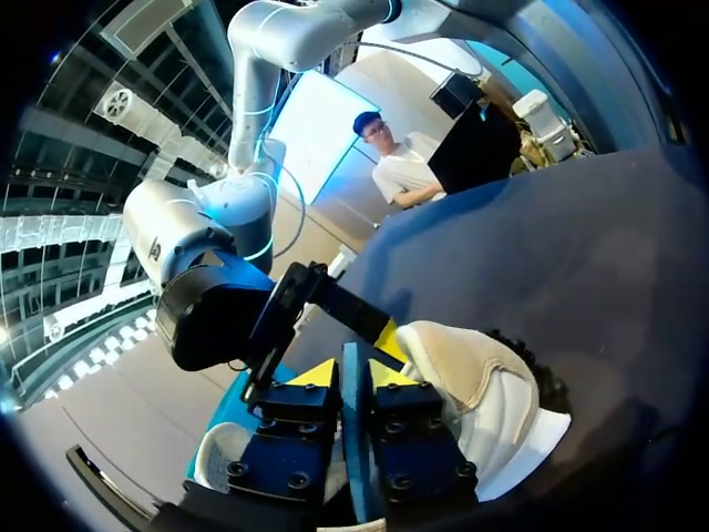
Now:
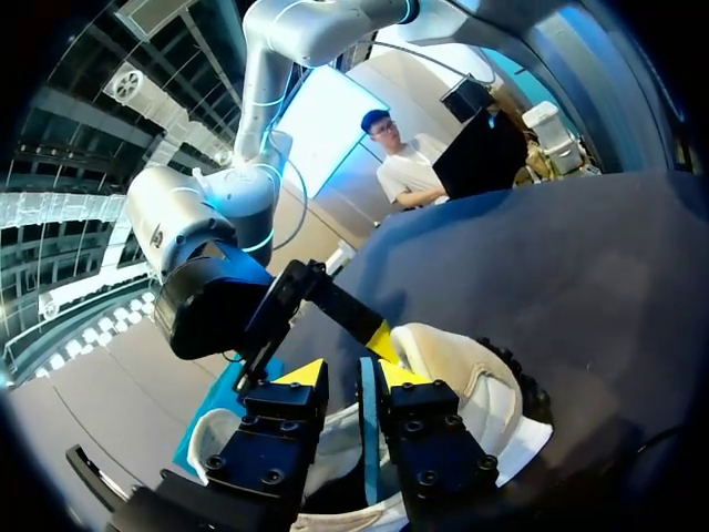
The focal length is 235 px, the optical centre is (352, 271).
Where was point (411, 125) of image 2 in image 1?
[403, 125]
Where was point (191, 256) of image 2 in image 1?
[189, 266]
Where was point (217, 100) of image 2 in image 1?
[208, 113]
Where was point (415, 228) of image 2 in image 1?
[416, 226]
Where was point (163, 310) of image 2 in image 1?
[163, 321]
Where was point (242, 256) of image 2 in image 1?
[242, 264]
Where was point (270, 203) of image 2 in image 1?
[268, 210]
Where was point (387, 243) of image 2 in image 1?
[387, 243]
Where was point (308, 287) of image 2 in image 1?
[310, 289]
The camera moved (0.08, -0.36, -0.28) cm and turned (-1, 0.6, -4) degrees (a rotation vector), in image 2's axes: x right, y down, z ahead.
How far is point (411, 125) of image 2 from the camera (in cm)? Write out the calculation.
In image 1: (403, 125)
Lens distortion: too large to triangulate
Estimated depth ~ 192.1 cm
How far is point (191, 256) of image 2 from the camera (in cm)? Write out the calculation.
In image 1: (189, 266)
Lens distortion: too large to triangulate
Estimated depth ~ 16.5 cm
